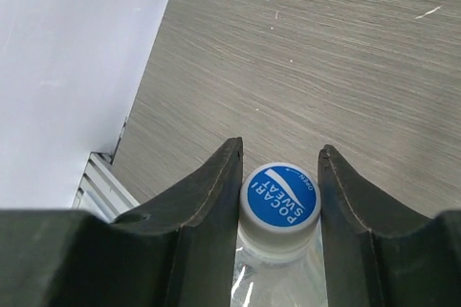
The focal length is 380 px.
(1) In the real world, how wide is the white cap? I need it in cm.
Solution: Around 2.6 cm.
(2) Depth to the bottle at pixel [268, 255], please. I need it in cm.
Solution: Around 12.4 cm.
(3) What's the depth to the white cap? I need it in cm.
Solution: Around 12.7 cm.
